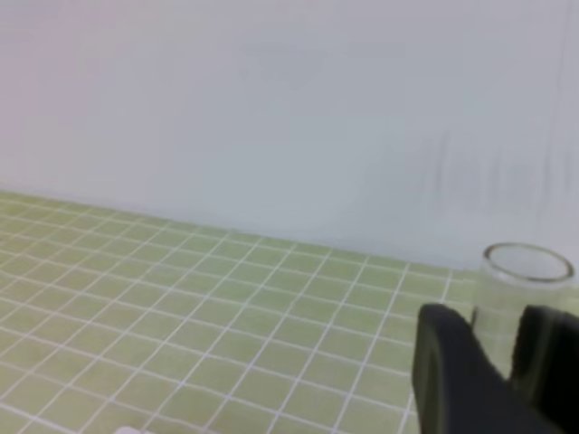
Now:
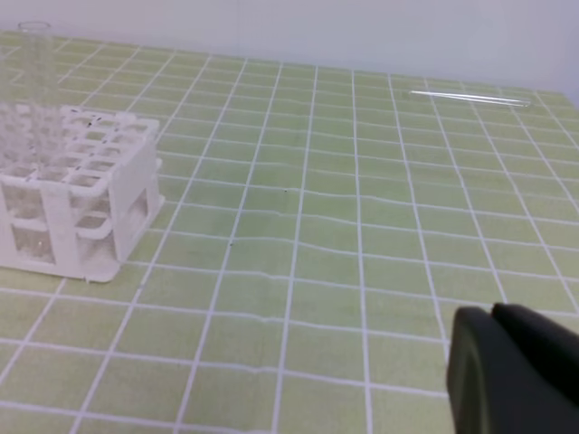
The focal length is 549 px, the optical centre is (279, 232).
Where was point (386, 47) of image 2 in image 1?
out of view
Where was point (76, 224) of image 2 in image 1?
out of view
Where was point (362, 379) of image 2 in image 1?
out of view
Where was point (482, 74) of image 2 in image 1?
out of view
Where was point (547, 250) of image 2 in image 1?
out of view
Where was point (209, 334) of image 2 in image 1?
out of view
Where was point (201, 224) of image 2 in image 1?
out of view
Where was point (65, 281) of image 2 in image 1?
out of view
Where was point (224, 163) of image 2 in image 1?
out of view
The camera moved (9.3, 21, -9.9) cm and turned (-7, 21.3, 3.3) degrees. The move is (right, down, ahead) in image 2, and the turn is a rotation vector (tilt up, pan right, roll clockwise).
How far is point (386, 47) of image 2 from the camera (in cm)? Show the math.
In image 1: out of view, so can't triangulate
Depth ≈ 74.1 cm
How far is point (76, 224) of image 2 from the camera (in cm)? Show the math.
In image 1: out of view, so can't triangulate
Depth ≈ 33.4 cm
